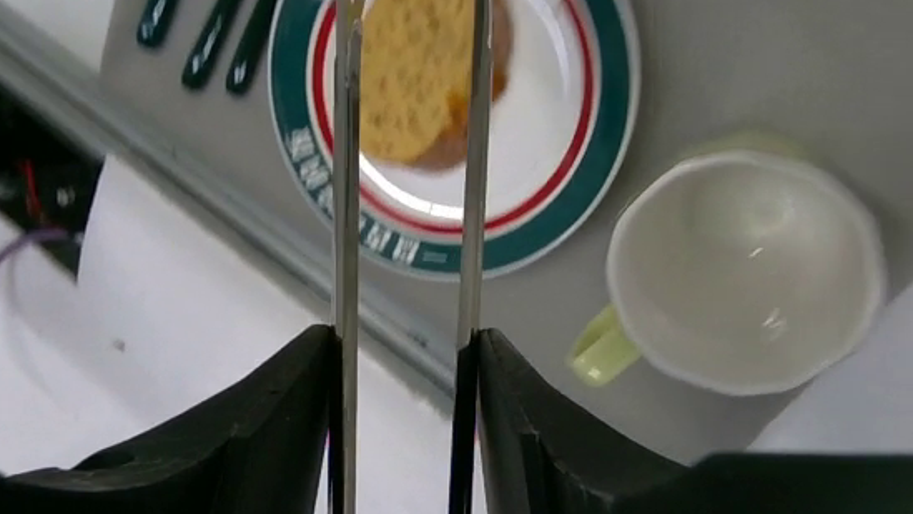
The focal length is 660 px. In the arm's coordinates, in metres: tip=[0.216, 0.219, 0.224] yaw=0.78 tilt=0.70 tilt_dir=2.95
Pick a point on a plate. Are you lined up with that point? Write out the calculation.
Plate: pixel (564, 115)
Spot straight below the gripper: (592, 187)
Offset right in the picture ≈ -0.018 m
Offset up in the picture ≈ 0.032 m
Picture right, in the arm's axes = (cos(yaw), sin(yaw)) = (cos(0.78), sin(0.78)) = (0.711, 0.703)
Picture up, in the arm's axes = (-sin(yaw), cos(yaw)) = (-0.703, 0.711)
Move = offset right * picture right + offset up * picture up = -0.018 * (0.711, 0.703) + 0.032 * (-0.703, 0.711) = (-0.035, 0.010) m
New position = tip + move = (0.216, 0.219) + (-0.035, 0.010) = (0.181, 0.229) m
Distance to move = sqrt((-0.035)^2 + 0.010^2) = 0.036 m
Lined up (within 0.02 m)? 0.036 >= 0.02, so no
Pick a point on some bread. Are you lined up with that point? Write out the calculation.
Bread: pixel (419, 20)
Spot straight below the gripper: (592, 187)
Offset right in the picture ≈ -0.086 m
Offset up in the picture ≈ 0.077 m
Picture right, in the arm's axes = (cos(yaw), sin(yaw)) = (cos(0.78), sin(0.78)) = (0.711, 0.703)
Picture up, in the arm's axes = (-sin(yaw), cos(yaw)) = (-0.703, 0.711)
Move = offset right * picture right + offset up * picture up = -0.086 * (0.711, 0.703) + 0.077 * (-0.703, 0.711) = (-0.115, -0.006) m
New position = tip + move = (0.216, 0.219) + (-0.115, -0.006) = (0.101, 0.213) m
Distance to move = sqrt((-0.115)^2 + (-0.006)^2) = 0.115 m
Lined up (within 0.02 m)? 0.115 >= 0.02, so no
